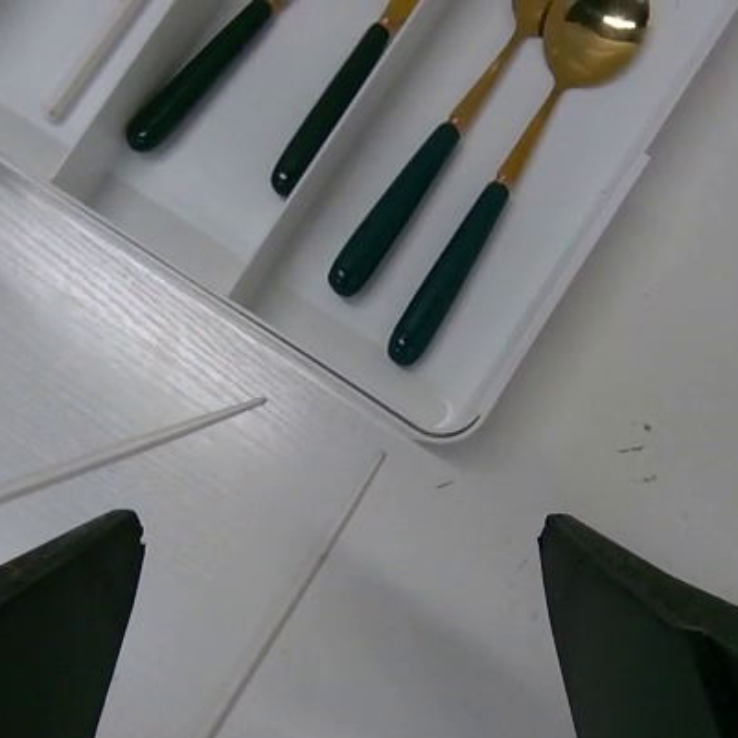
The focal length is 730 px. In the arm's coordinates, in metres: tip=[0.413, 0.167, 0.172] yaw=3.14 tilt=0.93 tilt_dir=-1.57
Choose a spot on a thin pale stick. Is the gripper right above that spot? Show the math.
Thin pale stick: pixel (92, 65)
Where the gripper would land: (353, 503)
Gap right in the image ≈ -0.110 m
Gap up in the image ≈ 0.183 m
Image right, in the arm's axes = (cos(yaw), sin(yaw)) = (cos(3.14), sin(3.14)) = (-1.000, 0.002)
Image up, in the arm's axes = (-sin(yaw), cos(yaw)) = (-0.002, -1.000)
Move = gap right · image right + gap up · image up = -0.110 · (-1.000, 0.002) + 0.183 · (-0.002, -1.000) = (0.110, -0.183) m
New position = tip + move = (0.413, 0.167) + (0.110, -0.183) = (0.523, -0.016) m
Length of the move = √(0.110² + (-0.183)²) = 0.214 m
Lined up (within 0.02 m)? 0.214 ≥ 0.02, so no
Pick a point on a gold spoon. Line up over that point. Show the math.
Gold spoon: pixel (497, 183)
Where the gripper would land: (353, 503)
Gap right in the image ≈ 0.059 m
Gap up in the image ≈ 0.132 m
Image right, in the arm's axes = (cos(yaw), sin(yaw)) = (cos(3.14), sin(3.14)) = (-1.000, 0.002)
Image up, in the arm's axes = (-sin(yaw), cos(yaw)) = (-0.002, -1.000)
Move = gap right · image right + gap up · image up = 0.059 · (-1.000, 0.002) + 0.132 · (-0.002, -1.000) = (-0.059, -0.132) m
New position = tip + move = (0.413, 0.167) + (-0.059, -0.132) = (0.354, 0.035) m
Length of the move = √((-0.059)² + (-0.132)²) = 0.145 m
Lined up before moving (within 0.02 m)? 0.145 ≥ 0.02, so no
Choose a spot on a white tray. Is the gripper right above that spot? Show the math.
White tray: pixel (595, 227)
Where the gripper would land: (353, 503)
Gap right in the image ≈ 0.092 m
Gap up in the image ≈ 0.107 m
Image right, in the arm's axes = (cos(yaw), sin(yaw)) = (cos(3.14), sin(3.14)) = (-1.000, 0.002)
Image up, in the arm's axes = (-sin(yaw), cos(yaw)) = (-0.002, -1.000)
Move = gap right · image right + gap up · image up = 0.092 · (-1.000, 0.002) + 0.107 · (-0.002, -1.000) = (-0.092, -0.107) m
New position = tip + move = (0.413, 0.167) + (-0.092, -0.107) = (0.321, 0.060) m
Length of the move = √((-0.092)² + (-0.107)²) = 0.141 m
Lined up (within 0.02 m)? 0.141 ≥ 0.02, so no
